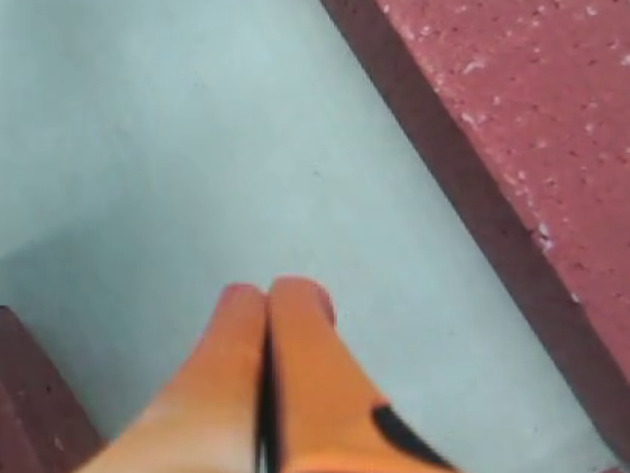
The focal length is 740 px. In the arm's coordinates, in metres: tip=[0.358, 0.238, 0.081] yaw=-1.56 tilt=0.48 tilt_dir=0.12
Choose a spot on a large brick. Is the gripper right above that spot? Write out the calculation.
Large brick: at (577, 37)
Going straight down, the gripper lands at: (283, 289)
Error right in the image ~ 0.069 m
Error up in the image ~ 0.064 m
Image right, in the arm's axes = (cos(yaw), sin(yaw)) = (cos(-1.56), sin(-1.56)) = (0.011, -1.000)
Image up, in the arm's axes = (-sin(yaw), cos(yaw)) = (1.000, 0.011)
Move = error right * image right + error up * image up = 0.069 * (0.011, -1.000) + 0.064 * (1.000, 0.011) = (0.065, -0.068) m
New position = tip + move = (0.358, 0.238) + (0.065, -0.068) = (0.423, 0.170) m
Length of the move = sqrt(0.065**2 + (-0.068)**2) = 0.094 m
Lined up (within 0.02 m)? 0.094 >= 0.02, so no
